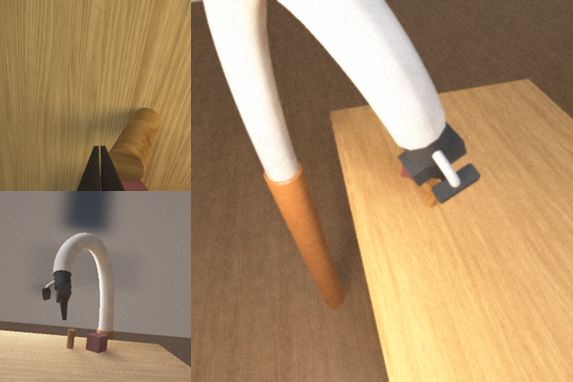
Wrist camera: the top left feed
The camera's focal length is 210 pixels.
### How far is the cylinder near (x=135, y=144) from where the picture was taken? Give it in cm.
14.1 cm.

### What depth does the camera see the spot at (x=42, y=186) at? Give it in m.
0.308 m.

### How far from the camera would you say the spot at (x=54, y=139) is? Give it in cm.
26.1 cm.

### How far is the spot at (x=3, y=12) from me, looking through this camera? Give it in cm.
22.3 cm.

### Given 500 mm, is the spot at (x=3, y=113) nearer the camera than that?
Yes.

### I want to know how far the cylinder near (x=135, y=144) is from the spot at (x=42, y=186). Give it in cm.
22.1 cm.

